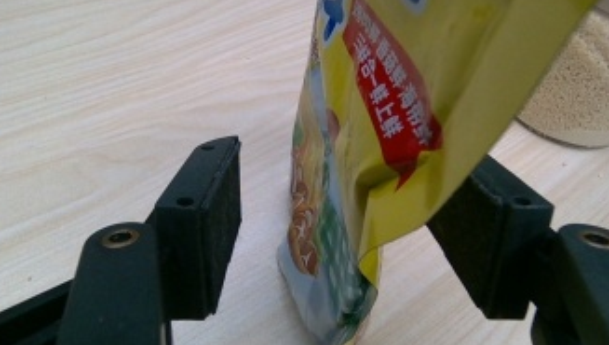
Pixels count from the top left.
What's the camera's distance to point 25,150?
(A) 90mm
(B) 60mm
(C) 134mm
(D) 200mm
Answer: (D) 200mm
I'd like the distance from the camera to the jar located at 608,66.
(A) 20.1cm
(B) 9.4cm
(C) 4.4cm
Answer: (A) 20.1cm
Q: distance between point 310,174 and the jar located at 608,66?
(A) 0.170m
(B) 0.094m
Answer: (A) 0.170m
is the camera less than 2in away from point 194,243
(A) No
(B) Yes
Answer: (A) No
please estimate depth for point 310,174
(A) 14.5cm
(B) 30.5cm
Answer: (A) 14.5cm
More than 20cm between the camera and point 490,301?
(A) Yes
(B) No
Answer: (B) No
